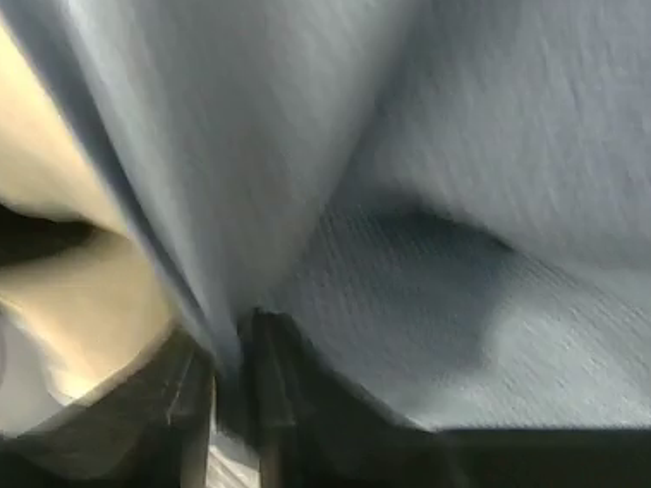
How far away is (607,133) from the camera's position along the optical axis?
12.4 cm

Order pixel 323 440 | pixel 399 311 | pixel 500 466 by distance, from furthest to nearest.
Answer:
pixel 399 311
pixel 323 440
pixel 500 466

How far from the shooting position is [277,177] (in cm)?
13.5

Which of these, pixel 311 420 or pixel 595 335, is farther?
pixel 595 335

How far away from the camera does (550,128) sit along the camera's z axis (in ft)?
0.417

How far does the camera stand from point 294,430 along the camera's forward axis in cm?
8.0

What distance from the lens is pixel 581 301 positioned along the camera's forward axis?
6.06 inches

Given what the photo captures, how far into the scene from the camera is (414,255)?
15.7cm

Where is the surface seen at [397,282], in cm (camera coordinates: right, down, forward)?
(1.6, 0.9, 15.9)

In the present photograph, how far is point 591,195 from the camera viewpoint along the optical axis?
0.131m

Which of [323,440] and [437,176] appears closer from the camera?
[323,440]

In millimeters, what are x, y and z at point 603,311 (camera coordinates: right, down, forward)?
(58, 14, 153)

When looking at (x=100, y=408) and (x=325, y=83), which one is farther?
(x=325, y=83)

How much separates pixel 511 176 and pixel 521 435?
10.4 centimetres

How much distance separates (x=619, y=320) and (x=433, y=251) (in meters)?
0.040

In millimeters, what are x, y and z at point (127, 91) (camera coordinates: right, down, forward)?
(-36, -28, 120)

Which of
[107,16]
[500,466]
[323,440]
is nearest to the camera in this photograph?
[500,466]

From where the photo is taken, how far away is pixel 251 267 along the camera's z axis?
0.446ft

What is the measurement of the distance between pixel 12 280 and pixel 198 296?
89 mm

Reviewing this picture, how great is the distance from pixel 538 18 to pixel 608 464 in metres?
0.098

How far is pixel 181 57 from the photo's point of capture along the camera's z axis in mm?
120

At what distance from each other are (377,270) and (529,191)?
3.9cm
